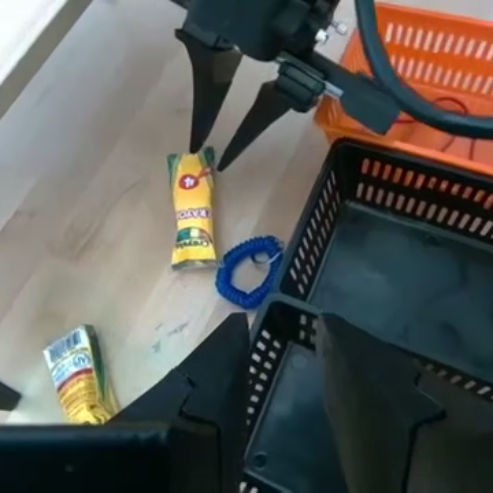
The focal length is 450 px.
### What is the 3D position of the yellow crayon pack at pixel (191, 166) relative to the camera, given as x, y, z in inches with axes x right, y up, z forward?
(-1.4, 2.4, 12.8)

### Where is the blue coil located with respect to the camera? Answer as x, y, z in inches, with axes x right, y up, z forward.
(0.8, 0.1, 12.1)

